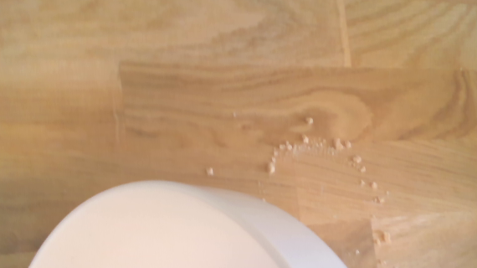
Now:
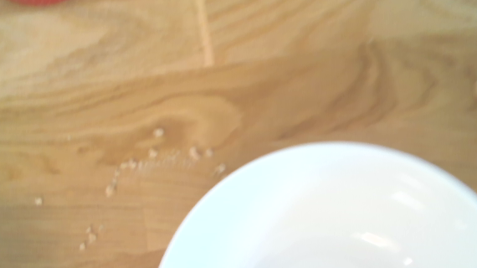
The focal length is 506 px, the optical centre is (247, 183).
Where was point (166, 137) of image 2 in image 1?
[314, 126]
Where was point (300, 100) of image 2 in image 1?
[413, 110]
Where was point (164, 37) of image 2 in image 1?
[313, 32]
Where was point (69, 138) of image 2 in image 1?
[233, 114]
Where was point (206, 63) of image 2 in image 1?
[345, 63]
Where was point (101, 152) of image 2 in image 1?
[262, 131]
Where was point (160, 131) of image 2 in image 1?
[311, 120]
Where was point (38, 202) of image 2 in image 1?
[210, 172]
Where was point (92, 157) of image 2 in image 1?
[254, 135]
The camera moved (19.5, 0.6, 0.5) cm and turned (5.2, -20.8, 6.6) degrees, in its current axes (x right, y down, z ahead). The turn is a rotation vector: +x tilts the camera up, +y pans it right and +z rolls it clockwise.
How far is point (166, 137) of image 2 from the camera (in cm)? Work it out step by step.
Match in image 1: (314, 126)
Lens distortion: small
With the camera's turn undone = (314, 126) rotated by (-5.2, 20.8, -6.6) degrees = (513, 149)
Disparity in x = 513 − 166 = 347 px
Pixels from centre = 513 − 247 = 266 px
Depth = (focal length × move right − pixels from centre × move ahead) ÷ disparity = (506 × 19.5 − 266 × 0.5) ÷ 347 = (9867 − 133) ÷ 347 = 9734 ÷ 347 = 28.1 cm
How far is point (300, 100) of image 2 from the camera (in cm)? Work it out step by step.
Match in image 1: (413, 110)
Lens distortion: small
With the camera's turn undone = (413, 110) rotated by (-5.2, 20.8, -6.6) degrees = (642, 112)
Disparity in x = 642 − 300 = 342 px
Pixels from centre = 642 − 247 = 395 px
Depth = (focal length × move right − pixels from centre × move ahead) ÷ disparity = (506 × 19.5 − 395 × 0.5) ÷ 342 = (9867 − 197.5) ÷ 342 = 9669.5 ÷ 342 = 28.3 cm
